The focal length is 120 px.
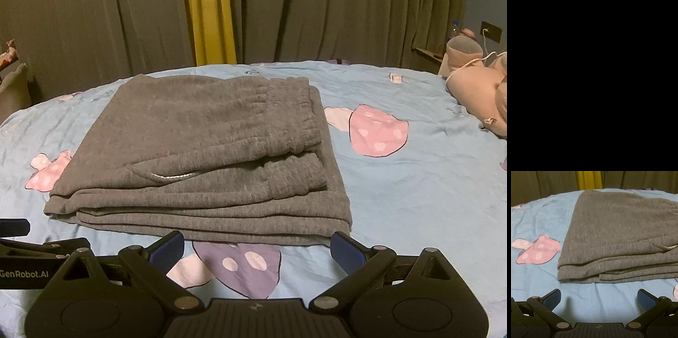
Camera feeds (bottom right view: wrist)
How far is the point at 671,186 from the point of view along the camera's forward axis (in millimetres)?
1038

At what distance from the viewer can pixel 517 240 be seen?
0.957 feet

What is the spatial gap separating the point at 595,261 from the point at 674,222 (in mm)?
197

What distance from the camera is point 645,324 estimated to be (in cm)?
5.8

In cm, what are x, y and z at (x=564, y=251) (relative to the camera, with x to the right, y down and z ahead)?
(-5.3, -0.6, 21.5)

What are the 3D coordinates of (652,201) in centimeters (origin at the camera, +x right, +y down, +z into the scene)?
(15.0, -14.2, 27.7)

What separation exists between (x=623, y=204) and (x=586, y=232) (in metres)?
0.14

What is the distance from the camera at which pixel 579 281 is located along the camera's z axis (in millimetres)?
198

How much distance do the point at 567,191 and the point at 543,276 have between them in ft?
3.66

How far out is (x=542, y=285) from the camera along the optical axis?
0.20 m

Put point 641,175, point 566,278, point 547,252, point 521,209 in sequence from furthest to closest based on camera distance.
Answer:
point 641,175, point 521,209, point 547,252, point 566,278

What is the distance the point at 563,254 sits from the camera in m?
0.21

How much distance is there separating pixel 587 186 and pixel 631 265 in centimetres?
110.9

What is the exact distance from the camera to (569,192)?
19.77 inches

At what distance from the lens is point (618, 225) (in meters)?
0.26

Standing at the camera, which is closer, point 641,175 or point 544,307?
point 544,307

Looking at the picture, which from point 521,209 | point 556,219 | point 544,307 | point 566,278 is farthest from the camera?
point 521,209

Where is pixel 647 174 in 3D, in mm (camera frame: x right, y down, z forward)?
(543, -853, 996)

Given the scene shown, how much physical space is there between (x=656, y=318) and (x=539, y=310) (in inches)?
3.19

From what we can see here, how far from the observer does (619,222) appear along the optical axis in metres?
0.27

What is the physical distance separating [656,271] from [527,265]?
9.66 inches

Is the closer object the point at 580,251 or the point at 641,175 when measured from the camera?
the point at 580,251

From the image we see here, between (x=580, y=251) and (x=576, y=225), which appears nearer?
(x=580, y=251)
